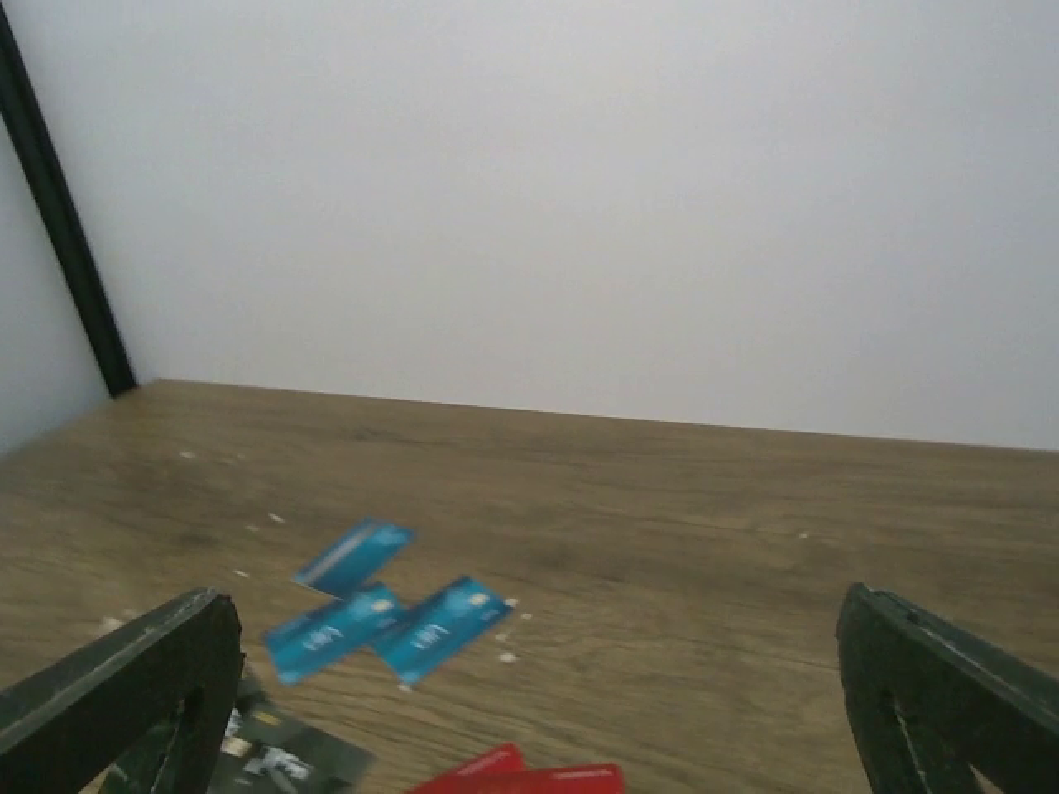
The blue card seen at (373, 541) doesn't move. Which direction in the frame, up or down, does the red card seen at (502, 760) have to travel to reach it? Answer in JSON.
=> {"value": "up"}
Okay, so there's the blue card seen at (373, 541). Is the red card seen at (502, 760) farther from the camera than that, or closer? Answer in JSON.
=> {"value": "closer"}
